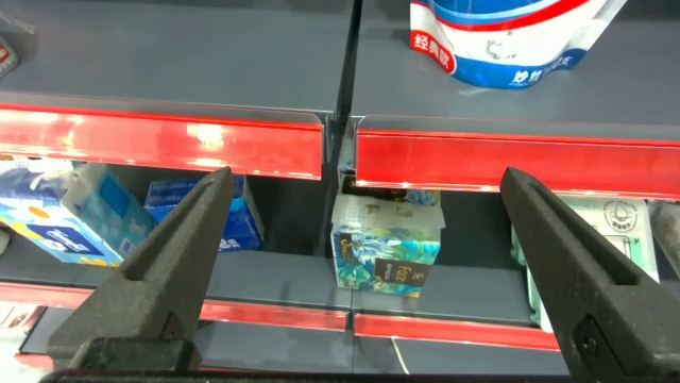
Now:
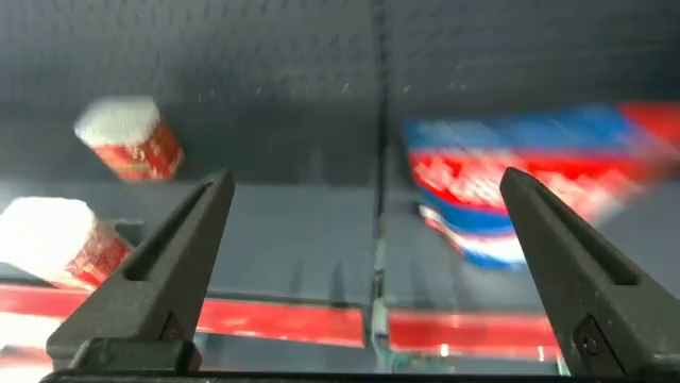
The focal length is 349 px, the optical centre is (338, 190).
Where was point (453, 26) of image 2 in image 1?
out of view
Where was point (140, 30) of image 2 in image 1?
out of view
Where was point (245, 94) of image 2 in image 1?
out of view
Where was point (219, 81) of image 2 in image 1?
out of view
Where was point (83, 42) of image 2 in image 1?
out of view
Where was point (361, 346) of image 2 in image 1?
[316, 180]
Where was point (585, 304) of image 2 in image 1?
on the gripper
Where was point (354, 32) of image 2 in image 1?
out of view
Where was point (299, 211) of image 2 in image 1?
[250, 31]
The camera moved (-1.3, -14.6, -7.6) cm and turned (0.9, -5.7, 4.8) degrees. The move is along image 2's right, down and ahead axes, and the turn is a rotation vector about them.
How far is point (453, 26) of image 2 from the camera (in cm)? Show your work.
Match in image 1: out of view, so can't triangulate
Depth ≈ 39.0 cm
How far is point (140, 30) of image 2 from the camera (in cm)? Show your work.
Match in image 1: out of view, so can't triangulate
Depth ≈ 44.2 cm
